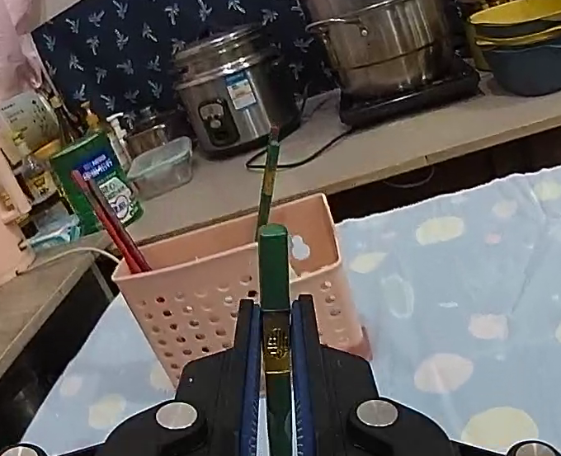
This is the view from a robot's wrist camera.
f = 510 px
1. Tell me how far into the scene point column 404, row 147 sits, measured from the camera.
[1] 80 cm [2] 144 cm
[1] 80 cm
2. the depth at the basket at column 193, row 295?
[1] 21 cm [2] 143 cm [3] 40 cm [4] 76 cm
[3] 40 cm
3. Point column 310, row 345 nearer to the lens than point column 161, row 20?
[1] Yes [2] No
[1] Yes
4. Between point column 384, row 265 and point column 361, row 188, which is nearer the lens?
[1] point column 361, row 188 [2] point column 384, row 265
[2] point column 384, row 265
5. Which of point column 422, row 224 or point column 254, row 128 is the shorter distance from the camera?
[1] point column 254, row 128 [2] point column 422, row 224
[2] point column 422, row 224
